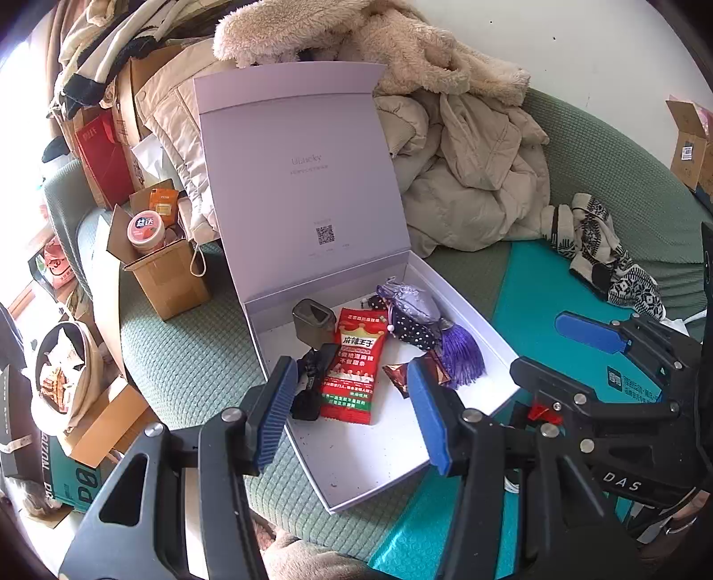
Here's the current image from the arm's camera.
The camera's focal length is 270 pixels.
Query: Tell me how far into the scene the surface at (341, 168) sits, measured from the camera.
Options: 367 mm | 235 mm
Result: 367 mm
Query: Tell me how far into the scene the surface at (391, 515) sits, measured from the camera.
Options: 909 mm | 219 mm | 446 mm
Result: 219 mm
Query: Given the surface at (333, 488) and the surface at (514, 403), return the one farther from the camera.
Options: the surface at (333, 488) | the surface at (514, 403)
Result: the surface at (514, 403)
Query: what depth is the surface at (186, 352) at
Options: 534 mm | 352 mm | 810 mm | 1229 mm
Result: 352 mm
